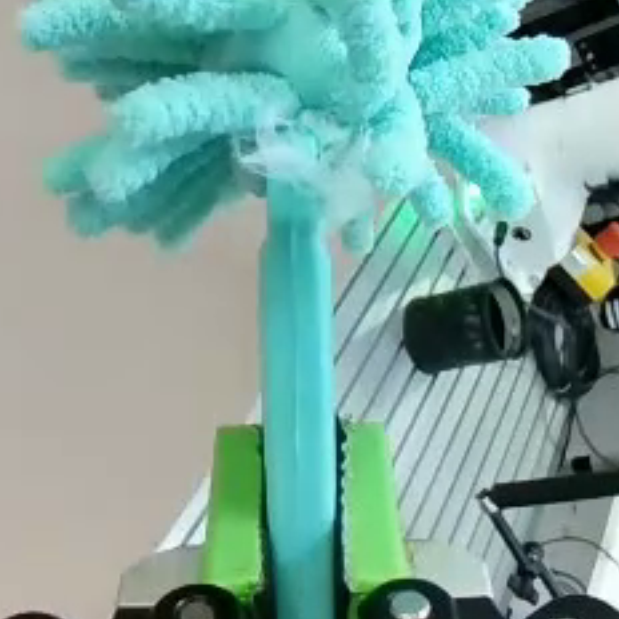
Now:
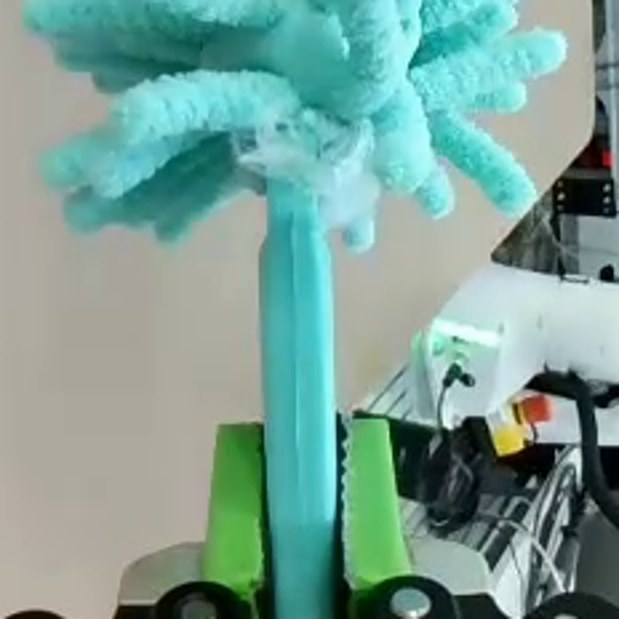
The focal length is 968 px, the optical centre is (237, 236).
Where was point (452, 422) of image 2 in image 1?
[530, 285]
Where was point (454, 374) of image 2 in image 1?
[504, 232]
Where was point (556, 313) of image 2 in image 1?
[570, 129]
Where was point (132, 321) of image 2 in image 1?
[33, 219]
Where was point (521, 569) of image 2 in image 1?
out of view
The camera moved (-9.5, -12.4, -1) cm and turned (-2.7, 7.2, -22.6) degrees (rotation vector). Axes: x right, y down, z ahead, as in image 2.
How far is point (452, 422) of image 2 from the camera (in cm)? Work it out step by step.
In image 1: (530, 285)
Lens distortion: too large to triangulate
Depth ≈ 117.9 cm
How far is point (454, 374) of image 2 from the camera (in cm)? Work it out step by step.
In image 1: (504, 232)
Lens distortion: too large to triangulate
Depth ≈ 108.6 cm
